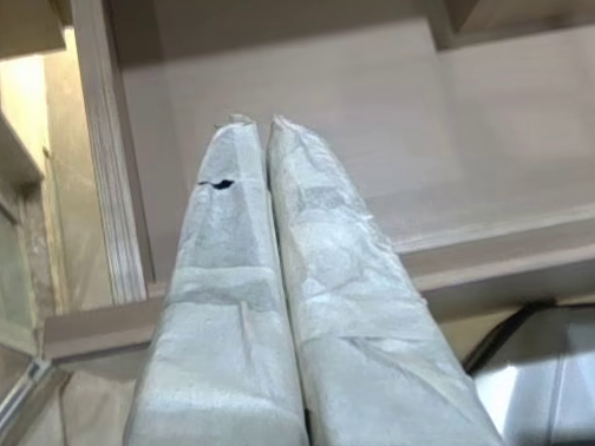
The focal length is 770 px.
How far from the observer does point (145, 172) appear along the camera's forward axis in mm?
474

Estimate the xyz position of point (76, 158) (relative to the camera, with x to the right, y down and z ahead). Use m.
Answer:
(-0.220, -0.064, 0.735)

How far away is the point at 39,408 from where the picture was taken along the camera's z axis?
0.646 m

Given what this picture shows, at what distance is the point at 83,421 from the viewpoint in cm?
66.1

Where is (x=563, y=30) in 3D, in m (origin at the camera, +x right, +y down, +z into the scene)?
(0.184, -0.136, 0.551)

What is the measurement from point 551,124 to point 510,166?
0.044 meters

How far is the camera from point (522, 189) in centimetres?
51.7

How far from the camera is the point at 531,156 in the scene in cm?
52.4

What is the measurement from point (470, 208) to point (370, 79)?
0.107m

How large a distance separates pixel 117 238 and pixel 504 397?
1.000 feet

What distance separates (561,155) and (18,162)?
0.410m

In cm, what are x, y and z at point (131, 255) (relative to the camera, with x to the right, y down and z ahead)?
(-7.6, 1.5, 34.3)

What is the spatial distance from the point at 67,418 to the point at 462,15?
0.463 metres

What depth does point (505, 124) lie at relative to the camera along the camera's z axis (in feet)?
1.730

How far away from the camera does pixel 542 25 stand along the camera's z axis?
0.544m

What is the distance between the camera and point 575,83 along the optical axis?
21.36 inches

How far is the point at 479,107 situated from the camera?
1.731 feet

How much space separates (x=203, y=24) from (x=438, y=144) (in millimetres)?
177
